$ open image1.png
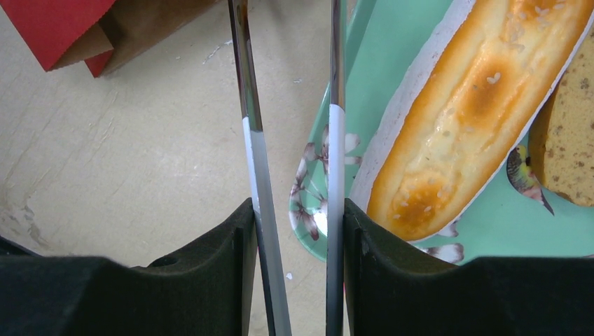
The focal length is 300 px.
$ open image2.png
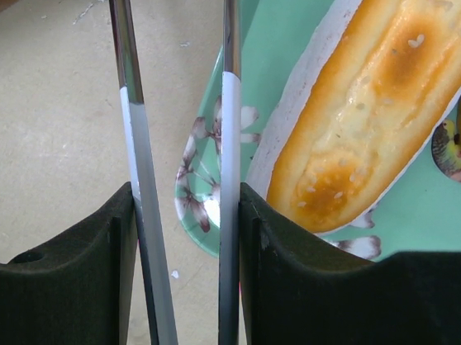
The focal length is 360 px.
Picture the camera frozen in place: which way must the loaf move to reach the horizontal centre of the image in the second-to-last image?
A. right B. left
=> B.
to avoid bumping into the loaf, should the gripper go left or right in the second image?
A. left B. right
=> A.
